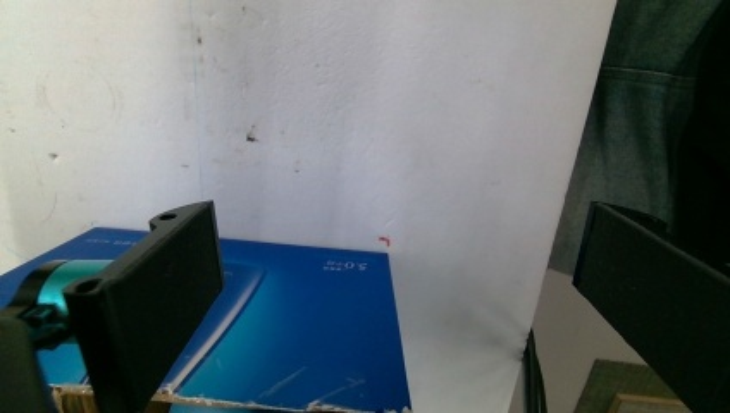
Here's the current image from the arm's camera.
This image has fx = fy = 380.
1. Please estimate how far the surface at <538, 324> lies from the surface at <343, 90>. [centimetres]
105.7 centimetres.
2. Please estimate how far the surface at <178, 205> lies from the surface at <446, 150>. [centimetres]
21.9 centimetres.
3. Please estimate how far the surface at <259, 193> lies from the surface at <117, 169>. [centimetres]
11.1 centimetres.
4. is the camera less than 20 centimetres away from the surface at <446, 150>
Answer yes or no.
No.
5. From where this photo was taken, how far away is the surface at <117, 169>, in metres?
0.292 metres.
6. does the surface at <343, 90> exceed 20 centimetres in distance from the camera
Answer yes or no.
Yes.
